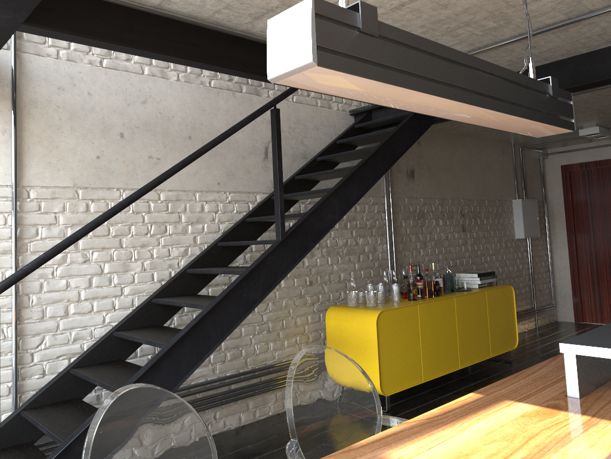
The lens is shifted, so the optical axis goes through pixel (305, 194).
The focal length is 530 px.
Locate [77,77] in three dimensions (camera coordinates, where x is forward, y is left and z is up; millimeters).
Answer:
(3304, 1425, 732)

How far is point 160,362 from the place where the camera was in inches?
99.8

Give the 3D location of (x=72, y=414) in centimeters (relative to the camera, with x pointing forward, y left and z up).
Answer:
(263, 116, -109)

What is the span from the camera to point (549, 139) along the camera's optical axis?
6.88 metres

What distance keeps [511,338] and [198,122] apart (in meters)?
3.78

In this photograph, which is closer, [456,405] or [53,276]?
[456,405]

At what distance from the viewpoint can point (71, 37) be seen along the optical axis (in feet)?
7.58

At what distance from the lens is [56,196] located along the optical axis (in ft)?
10.4

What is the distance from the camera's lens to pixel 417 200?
5.58 m

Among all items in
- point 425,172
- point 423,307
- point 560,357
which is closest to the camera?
point 560,357

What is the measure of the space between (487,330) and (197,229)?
3.01 meters

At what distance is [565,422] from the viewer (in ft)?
5.41

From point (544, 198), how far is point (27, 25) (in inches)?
281

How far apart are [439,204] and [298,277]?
2.20 meters

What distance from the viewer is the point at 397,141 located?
394cm

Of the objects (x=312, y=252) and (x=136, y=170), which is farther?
(x=312, y=252)

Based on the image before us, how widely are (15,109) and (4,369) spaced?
4.75ft

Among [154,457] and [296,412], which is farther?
[296,412]

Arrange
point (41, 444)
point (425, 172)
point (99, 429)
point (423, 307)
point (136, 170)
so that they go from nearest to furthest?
1. point (99, 429)
2. point (41, 444)
3. point (136, 170)
4. point (423, 307)
5. point (425, 172)

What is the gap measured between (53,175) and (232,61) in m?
1.30

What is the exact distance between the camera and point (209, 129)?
392 centimetres

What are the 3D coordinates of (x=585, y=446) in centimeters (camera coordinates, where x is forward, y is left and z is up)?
(146, -78, -69)

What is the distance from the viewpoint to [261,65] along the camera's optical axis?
2.97 metres
